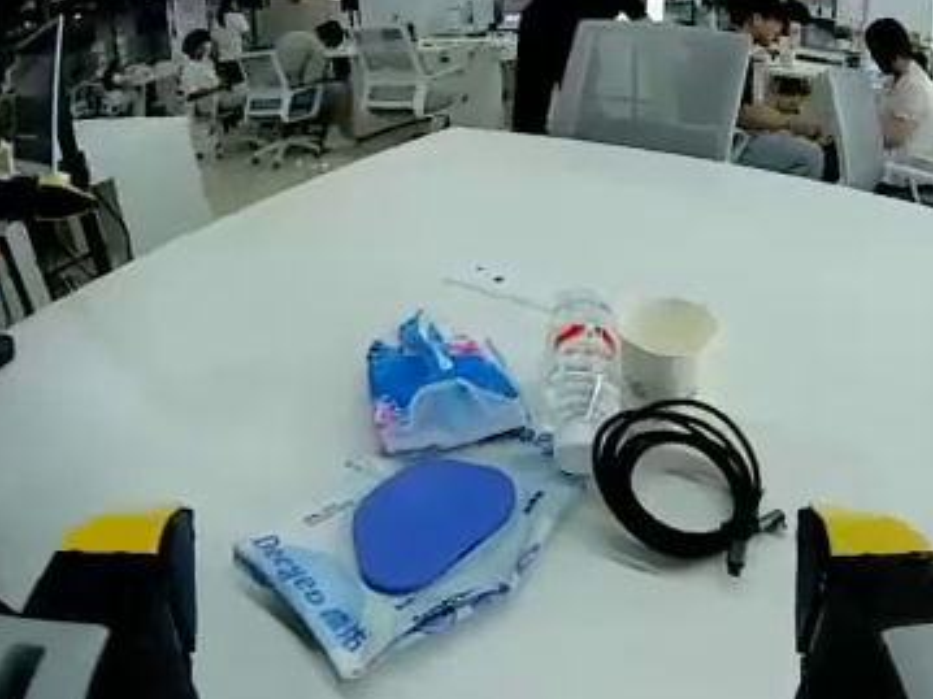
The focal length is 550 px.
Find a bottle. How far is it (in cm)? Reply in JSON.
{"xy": [583, 375], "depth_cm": 38.9}
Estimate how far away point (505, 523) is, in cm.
31.1
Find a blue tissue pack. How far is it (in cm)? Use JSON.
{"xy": [440, 383], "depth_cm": 36.2}
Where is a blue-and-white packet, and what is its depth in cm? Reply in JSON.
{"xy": [300, 557], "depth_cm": 29.1}
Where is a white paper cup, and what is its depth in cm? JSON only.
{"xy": [671, 336], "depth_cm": 40.3}
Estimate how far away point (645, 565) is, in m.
0.28
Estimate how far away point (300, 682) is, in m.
0.22
